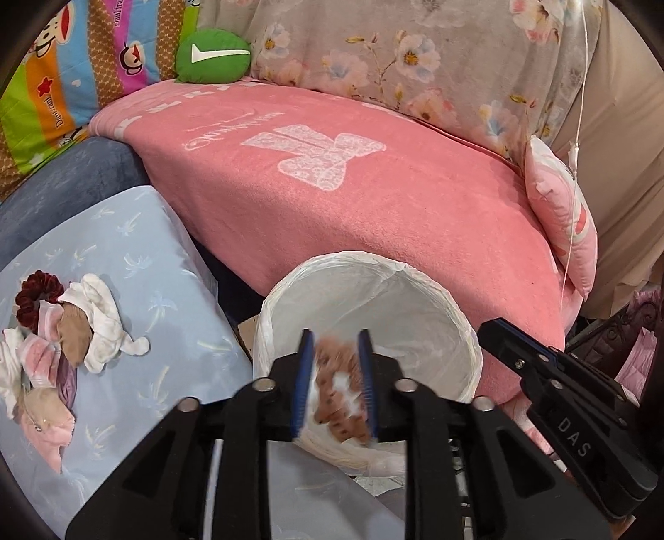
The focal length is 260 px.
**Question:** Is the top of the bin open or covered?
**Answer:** The top of the bin is open.

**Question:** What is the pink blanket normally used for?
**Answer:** Keeping warm

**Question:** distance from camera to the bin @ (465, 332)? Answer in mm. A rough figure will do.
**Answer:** 275

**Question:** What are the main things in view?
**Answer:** Robot gripper, lined bin, pink blanket, pillow, small pile of fabric items, floral fabric, green round object, hanging cord

